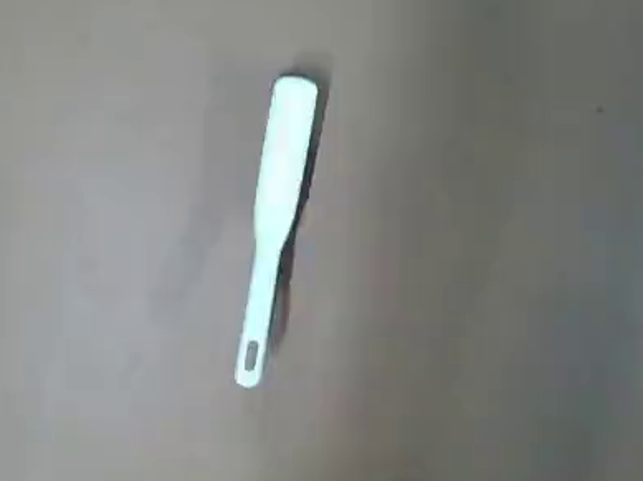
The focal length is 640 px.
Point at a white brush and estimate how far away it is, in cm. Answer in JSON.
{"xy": [293, 106], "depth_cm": 55.8}
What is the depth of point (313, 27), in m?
0.587
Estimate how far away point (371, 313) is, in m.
0.643
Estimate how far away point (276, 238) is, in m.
0.585
